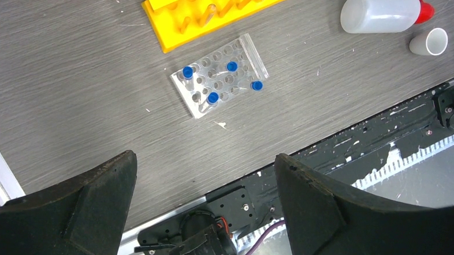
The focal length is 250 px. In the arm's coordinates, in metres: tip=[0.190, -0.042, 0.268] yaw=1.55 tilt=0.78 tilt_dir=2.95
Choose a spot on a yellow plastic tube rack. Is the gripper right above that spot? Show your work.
Yellow plastic tube rack: at (191, 10)
Where the gripper would land: (180, 119)
Offset right in the picture ~ 0.017 m
Offset up in the picture ~ 0.162 m
Picture right, in the arm's axes = (cos(yaw), sin(yaw)) = (cos(1.55), sin(1.55)) = (0.021, 1.000)
Picture up, in the arm's axes = (-sin(yaw), cos(yaw)) = (-1.000, 0.021)
Move = offset right * picture right + offset up * picture up = 0.017 * (0.021, 1.000) + 0.162 * (-1.000, 0.021) = (-0.162, 0.020) m
Target = tip + move = (0.190, -0.042) + (-0.162, 0.020) = (0.028, -0.022) m
Length of the move = sqrt((-0.162)**2 + 0.020**2) = 0.163 m
Lined up (within 0.02 m)? 0.163 >= 0.02, so no
